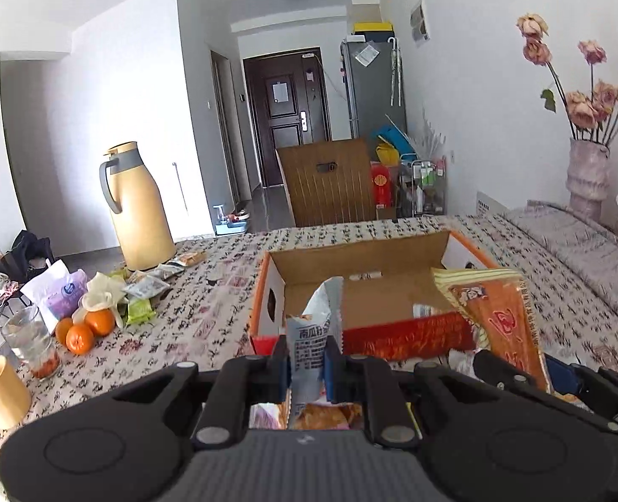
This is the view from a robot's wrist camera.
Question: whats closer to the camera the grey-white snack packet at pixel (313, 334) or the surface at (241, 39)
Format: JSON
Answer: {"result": "grey-white snack packet at pixel (313, 334)"}

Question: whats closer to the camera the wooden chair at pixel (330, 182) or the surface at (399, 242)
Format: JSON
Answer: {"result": "surface at (399, 242)"}

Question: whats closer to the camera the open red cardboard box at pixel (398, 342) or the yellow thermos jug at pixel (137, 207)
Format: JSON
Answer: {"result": "open red cardboard box"}

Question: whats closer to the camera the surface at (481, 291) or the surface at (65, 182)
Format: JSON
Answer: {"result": "surface at (481, 291)"}

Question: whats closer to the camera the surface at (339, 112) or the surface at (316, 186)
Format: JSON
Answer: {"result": "surface at (316, 186)"}

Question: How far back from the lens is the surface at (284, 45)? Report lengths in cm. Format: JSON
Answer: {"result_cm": 399}

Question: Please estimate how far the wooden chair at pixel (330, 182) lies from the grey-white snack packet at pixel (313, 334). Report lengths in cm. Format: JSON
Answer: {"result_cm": 121}

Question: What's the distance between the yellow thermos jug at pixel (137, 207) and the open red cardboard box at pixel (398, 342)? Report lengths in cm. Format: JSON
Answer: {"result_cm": 62}

